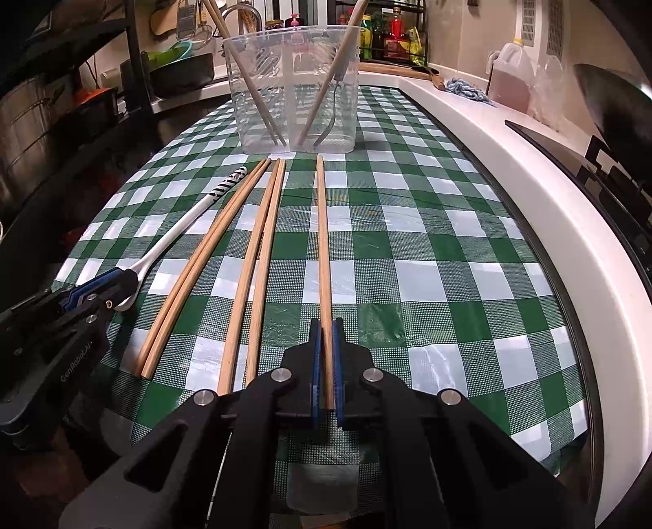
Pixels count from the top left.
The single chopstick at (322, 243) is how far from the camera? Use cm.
That's 17.4 cm.
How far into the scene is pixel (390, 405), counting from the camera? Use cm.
Its depth is about 6.5 cm.
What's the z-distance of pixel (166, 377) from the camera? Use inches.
Maybe 4.3 in.
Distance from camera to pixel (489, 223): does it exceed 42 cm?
nope
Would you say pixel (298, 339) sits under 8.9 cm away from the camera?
nope
